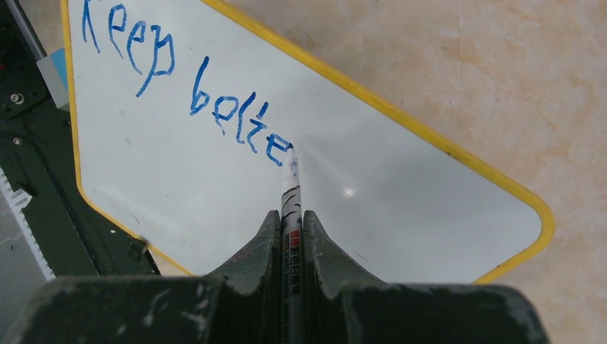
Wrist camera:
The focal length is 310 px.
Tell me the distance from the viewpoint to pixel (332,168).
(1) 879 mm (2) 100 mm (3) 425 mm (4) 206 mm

4

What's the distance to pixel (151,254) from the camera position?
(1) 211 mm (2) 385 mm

2

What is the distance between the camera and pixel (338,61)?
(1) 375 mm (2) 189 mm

1

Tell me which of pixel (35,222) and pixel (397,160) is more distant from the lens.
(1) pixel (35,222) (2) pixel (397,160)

1

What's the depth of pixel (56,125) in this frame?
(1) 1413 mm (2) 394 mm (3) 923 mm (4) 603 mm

2

